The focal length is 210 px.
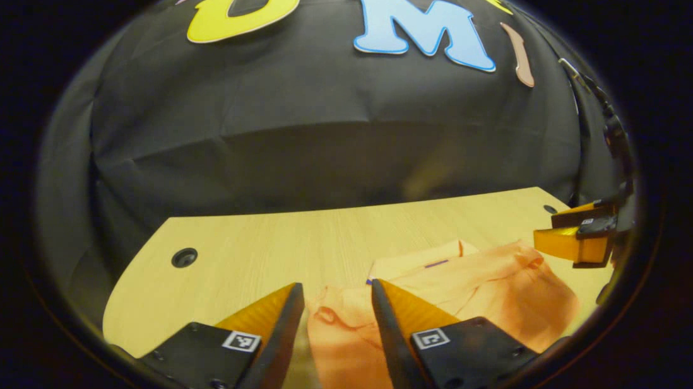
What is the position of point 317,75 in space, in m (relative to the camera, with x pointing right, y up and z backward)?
(-0.054, 0.268, -0.330)

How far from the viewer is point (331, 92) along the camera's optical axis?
0.343 metres

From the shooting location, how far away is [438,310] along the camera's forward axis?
9.1 centimetres

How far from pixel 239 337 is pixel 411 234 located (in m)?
0.304

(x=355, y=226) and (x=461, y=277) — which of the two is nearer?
(x=461, y=277)

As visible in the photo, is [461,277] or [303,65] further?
[303,65]

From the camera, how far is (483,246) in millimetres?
271

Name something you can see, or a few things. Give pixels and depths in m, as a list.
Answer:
- orange shirt [487, 286]: 0.185 m
- wooden table [260, 248]: 0.286 m

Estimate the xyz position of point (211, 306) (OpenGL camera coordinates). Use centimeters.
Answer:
(-16.5, -15.9, -17.0)

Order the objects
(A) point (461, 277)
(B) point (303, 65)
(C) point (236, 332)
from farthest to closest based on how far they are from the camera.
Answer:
(B) point (303, 65)
(A) point (461, 277)
(C) point (236, 332)

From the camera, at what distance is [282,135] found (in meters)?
0.360

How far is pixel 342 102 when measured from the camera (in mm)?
349

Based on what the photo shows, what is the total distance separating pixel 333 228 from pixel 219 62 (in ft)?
1.582

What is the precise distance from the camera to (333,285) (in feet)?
0.745

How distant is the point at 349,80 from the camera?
33.3cm

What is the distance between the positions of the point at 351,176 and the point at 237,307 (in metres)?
0.330

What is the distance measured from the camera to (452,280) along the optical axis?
0.676ft

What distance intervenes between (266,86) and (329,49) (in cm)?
15.7
